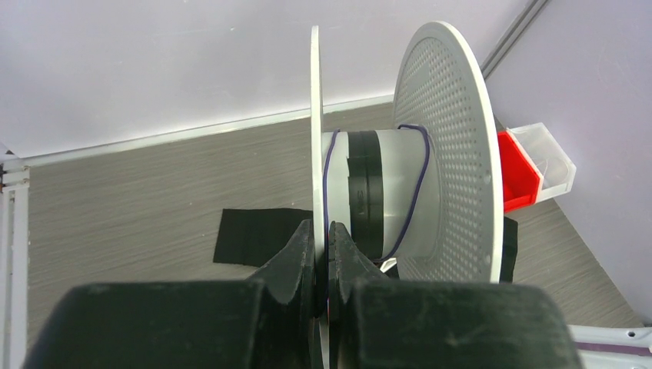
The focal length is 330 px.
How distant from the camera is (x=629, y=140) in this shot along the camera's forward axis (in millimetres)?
685

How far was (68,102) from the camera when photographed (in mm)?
586

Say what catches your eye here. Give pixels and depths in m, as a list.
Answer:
- white spool (446, 154): 0.161 m

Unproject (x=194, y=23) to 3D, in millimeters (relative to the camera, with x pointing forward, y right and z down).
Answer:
(548, -218, -271)

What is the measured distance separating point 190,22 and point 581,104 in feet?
2.750

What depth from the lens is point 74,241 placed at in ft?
1.924

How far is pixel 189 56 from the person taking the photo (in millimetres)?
596

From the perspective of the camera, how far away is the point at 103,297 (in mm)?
32

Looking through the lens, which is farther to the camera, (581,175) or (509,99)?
(509,99)

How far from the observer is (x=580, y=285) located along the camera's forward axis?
725 millimetres

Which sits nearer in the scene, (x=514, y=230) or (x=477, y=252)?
(x=477, y=252)

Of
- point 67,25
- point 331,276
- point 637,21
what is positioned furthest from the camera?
point 637,21

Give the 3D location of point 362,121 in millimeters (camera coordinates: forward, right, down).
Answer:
(841, 93, -163)

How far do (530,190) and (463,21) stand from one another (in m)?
0.422

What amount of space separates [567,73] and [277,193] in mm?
722

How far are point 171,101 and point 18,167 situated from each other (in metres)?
0.320

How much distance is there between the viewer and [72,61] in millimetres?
529

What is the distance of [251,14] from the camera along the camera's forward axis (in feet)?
1.876
